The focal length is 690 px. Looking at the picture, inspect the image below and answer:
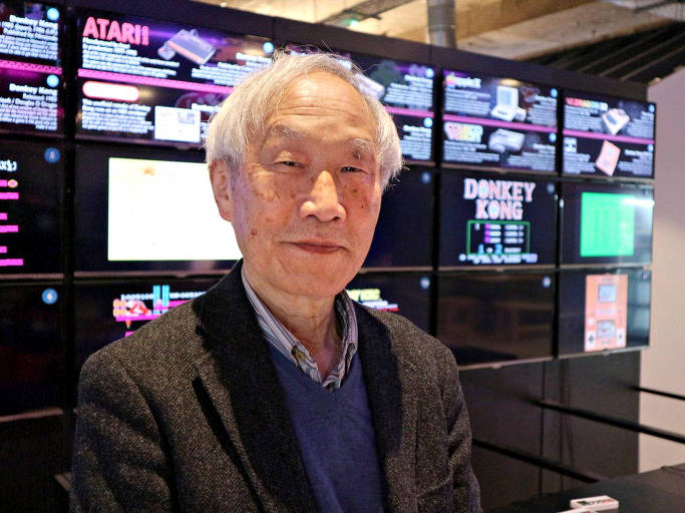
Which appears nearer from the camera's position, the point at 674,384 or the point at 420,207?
the point at 420,207

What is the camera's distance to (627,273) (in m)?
4.40

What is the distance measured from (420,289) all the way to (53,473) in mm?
1871

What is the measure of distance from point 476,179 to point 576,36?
4.57 meters

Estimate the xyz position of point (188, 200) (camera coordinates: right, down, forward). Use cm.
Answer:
(-64, -23, 288)

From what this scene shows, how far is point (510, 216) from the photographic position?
3.84 meters

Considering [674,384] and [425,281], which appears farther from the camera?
[674,384]

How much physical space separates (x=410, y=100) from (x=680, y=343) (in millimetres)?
3058

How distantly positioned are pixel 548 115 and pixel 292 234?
3.14m

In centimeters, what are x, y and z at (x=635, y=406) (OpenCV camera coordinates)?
(192, 98, 455)

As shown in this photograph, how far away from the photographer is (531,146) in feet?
12.8

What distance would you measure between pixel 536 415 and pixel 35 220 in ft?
9.60

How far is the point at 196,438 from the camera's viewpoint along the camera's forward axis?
1084 millimetres

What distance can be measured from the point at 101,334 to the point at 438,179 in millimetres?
1818

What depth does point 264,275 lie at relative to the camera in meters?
1.23

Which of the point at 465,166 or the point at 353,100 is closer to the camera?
the point at 353,100

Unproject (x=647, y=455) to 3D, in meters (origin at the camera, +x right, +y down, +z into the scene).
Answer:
(2.24, 1.46, 5.10)

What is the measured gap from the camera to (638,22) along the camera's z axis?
6.89 m

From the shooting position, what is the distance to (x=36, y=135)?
100 inches

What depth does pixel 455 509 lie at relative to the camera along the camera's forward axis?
1.38 m

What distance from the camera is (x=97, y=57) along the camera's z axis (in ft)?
8.59

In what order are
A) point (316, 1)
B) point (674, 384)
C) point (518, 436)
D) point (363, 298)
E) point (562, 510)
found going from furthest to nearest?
1. point (316, 1)
2. point (674, 384)
3. point (518, 436)
4. point (363, 298)
5. point (562, 510)

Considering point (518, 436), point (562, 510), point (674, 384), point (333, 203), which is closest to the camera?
point (333, 203)
